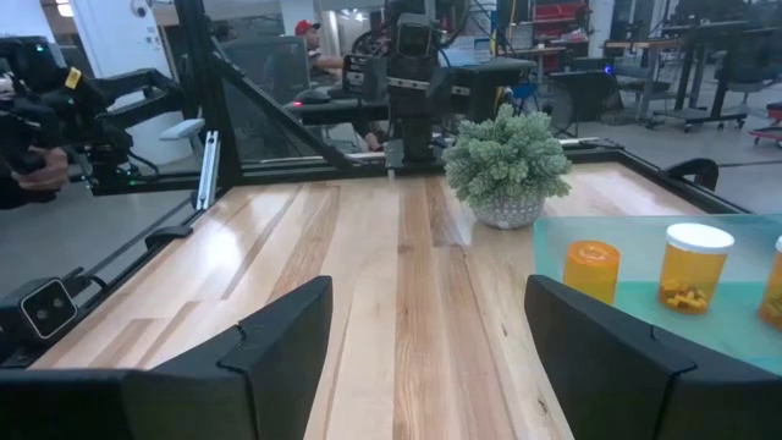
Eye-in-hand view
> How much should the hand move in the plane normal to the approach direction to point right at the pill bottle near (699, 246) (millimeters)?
Right 238 millimeters and down 74 millimeters.
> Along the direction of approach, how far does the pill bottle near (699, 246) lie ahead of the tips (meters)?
About 0.196 meters.
